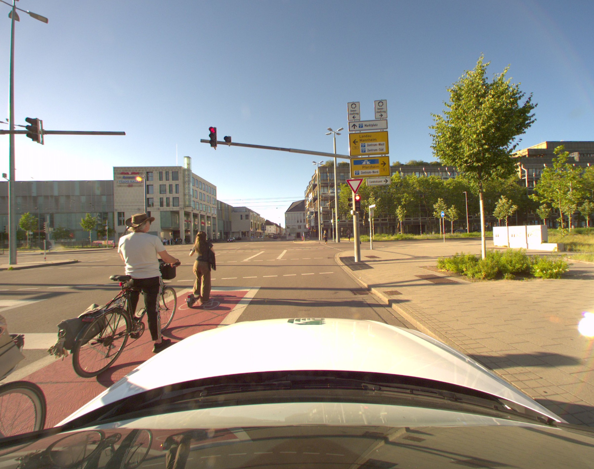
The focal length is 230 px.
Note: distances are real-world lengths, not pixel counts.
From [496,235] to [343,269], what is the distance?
1404 centimetres

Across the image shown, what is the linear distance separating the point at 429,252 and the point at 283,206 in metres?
26.4

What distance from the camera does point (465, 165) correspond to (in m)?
7.02

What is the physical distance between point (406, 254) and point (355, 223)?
5456 cm

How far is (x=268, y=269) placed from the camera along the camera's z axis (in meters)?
9.51

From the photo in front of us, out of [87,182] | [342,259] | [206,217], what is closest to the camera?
[342,259]

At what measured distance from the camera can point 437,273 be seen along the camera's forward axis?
7120 millimetres

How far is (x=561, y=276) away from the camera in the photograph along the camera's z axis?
572 cm

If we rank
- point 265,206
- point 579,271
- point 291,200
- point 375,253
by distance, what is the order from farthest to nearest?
point 291,200 > point 265,206 > point 375,253 > point 579,271

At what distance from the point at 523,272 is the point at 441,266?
6.87 feet

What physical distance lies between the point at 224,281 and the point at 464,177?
8535 millimetres

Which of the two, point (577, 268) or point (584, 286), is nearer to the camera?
point (584, 286)

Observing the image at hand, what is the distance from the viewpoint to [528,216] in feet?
218

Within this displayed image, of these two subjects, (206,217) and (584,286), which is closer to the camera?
(584,286)

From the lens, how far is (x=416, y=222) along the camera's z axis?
67.1 meters

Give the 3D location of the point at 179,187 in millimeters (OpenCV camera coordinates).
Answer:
(-31656, -12618, 62477)

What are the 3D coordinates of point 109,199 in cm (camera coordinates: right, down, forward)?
(-4961, -909, 6184)

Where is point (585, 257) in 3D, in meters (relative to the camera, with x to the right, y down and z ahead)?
(10.17, 0.78, 7.74)

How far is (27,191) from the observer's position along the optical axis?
6065 cm

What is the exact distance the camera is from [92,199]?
2419 inches

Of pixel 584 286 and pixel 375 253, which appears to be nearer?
pixel 584 286

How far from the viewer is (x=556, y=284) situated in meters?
5.03

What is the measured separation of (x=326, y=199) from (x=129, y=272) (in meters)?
65.4
